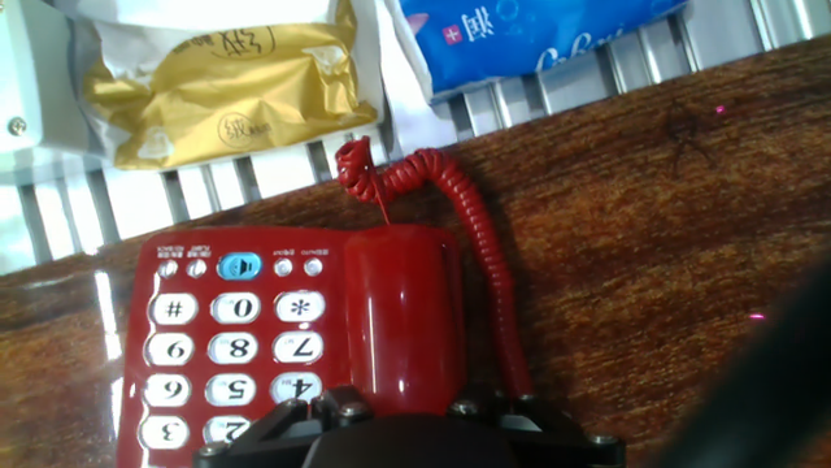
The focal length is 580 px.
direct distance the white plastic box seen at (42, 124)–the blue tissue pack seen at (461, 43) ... 186 millimeters
